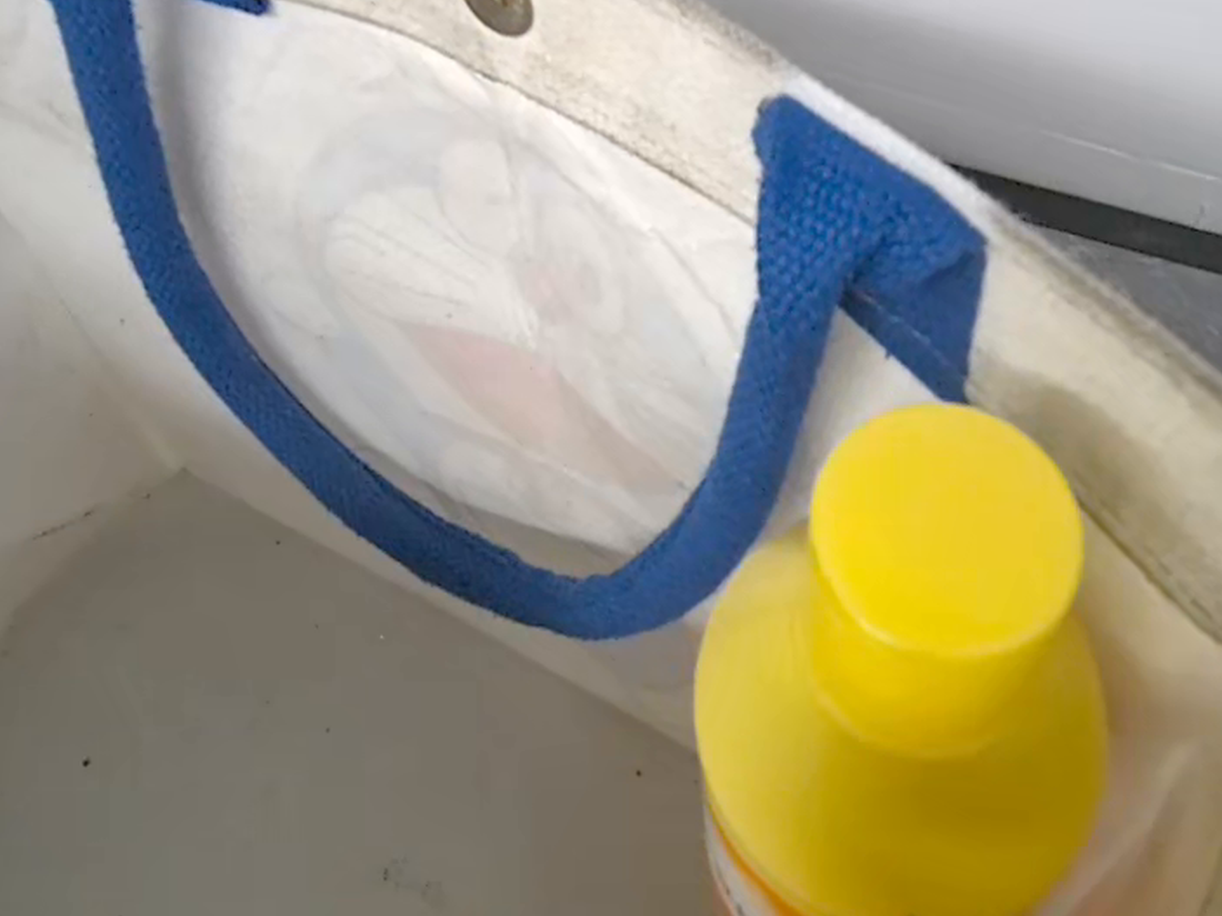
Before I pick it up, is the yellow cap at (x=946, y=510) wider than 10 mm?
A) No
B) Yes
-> B
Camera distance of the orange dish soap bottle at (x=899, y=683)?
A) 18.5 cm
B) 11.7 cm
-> B
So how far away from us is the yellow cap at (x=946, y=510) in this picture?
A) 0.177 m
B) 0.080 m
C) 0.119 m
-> C
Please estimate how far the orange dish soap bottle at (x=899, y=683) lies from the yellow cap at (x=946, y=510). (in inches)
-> 0.7 in
